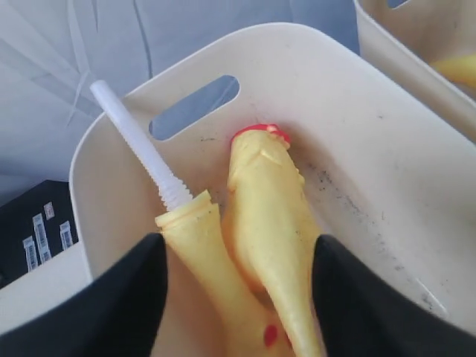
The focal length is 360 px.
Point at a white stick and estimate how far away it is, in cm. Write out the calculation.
Position in the image: (137, 141)
Opposite edges: (100, 80), (181, 204)
Span in pixels = sqrt((181 - 100)^2 + (204 - 80)^2) = 148 px
Actual span ≈ 9.6 cm
Distance = focal length * actual span / span in pixels = 360 * 9.6 / 148 = 23.4 cm
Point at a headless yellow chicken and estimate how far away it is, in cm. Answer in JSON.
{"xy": [268, 201], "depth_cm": 24.2}
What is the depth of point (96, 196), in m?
0.22
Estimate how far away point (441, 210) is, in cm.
20.1
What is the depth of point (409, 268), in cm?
27.4
